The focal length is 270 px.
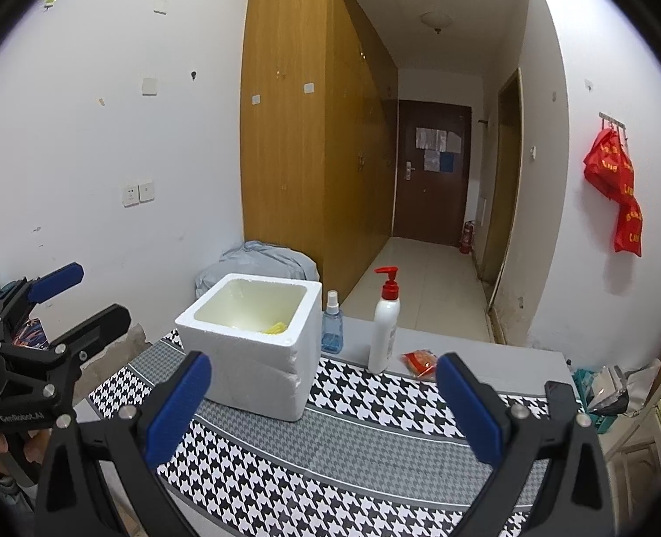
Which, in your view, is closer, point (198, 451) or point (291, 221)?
point (198, 451)

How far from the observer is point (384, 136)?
269.6 cm

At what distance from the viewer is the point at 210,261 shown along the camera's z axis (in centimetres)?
152.1

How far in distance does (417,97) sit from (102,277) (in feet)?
12.963

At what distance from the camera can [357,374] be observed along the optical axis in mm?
468

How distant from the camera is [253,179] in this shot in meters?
1.599

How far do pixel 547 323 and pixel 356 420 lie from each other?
4.402 ft

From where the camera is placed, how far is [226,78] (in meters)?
1.248

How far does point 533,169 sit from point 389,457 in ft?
5.919

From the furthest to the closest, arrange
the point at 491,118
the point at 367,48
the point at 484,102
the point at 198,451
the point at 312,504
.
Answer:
the point at 484,102 > the point at 491,118 > the point at 367,48 > the point at 198,451 > the point at 312,504

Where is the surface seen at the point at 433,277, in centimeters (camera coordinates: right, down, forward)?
(106.6, 9.1, 265.4)

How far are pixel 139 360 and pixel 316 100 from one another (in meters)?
1.426

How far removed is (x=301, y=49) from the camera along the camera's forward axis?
3.823 ft

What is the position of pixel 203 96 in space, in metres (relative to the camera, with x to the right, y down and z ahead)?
(-0.693, -0.961, 1.149)

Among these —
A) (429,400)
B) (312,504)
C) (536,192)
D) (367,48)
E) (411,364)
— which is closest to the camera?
(312,504)

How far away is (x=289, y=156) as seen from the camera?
1.458 metres

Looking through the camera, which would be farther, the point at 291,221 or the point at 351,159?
the point at 351,159

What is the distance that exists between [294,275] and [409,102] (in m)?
3.188

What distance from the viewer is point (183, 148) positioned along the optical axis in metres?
1.146

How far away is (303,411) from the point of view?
1.224 ft

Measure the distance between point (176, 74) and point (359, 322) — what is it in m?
1.431

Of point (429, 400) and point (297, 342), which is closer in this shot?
point (297, 342)

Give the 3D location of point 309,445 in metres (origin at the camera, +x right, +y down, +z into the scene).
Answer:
(-0.028, 0.252, 0.325)
